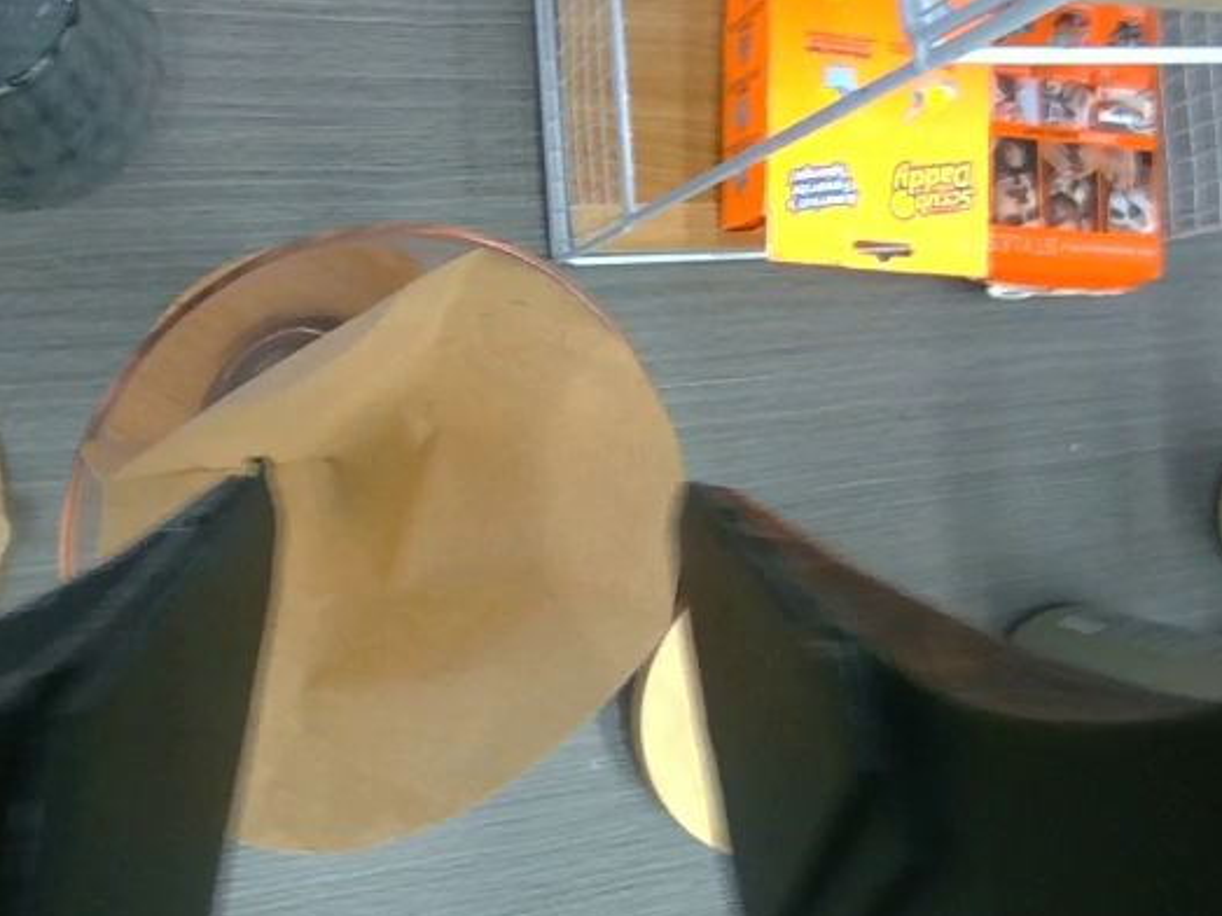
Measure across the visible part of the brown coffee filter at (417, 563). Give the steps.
Physical size ≈ 8.9 cm
Endpoints: (293, 356), (536, 760)
Size in the image = √((536 - 293)² + (760 - 356)²) = 471 px
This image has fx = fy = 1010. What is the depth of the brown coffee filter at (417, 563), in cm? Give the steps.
Distance = focal length · physical size / size in the image = 1010 · 8.9 / 471 = 19.1 cm
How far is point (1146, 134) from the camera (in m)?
0.461
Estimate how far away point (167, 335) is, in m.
0.251
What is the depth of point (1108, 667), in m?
0.417
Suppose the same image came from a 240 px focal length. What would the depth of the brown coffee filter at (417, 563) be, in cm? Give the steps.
Distance = focal length · physical size / size in the image = 240 · 8.9 / 471 = 4.5 cm
